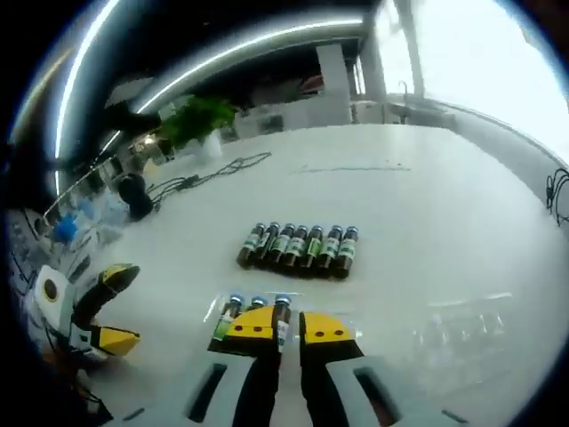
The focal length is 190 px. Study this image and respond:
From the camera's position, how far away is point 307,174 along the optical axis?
40.7 cm

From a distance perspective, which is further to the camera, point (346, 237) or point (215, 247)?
point (215, 247)

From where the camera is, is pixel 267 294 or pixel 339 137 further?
pixel 339 137

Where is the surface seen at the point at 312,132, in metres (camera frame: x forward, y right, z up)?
(0.795, 0.080, 0.396)

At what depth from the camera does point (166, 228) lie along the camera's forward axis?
34.0 cm

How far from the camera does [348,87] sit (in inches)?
144.04

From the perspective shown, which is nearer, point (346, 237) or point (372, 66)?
point (346, 237)

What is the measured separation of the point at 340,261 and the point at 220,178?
44.9 cm

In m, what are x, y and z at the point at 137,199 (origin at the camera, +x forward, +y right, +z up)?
(0.399, -0.454, 0.055)

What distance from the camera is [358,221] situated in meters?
0.252

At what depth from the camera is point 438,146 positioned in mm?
466

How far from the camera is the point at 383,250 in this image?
0.203 meters

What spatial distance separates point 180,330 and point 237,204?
25.6cm

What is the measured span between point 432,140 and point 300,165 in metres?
0.536

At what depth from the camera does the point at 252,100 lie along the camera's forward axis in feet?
13.409

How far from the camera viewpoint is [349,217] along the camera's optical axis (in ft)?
0.866

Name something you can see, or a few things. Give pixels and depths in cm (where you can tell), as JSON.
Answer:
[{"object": "black cable", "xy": [192, 181]}, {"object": "clear box", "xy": [210, 313]}, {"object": "green plant", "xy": [199, 116], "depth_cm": 60.6}]

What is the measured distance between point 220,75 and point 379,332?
212.18 inches
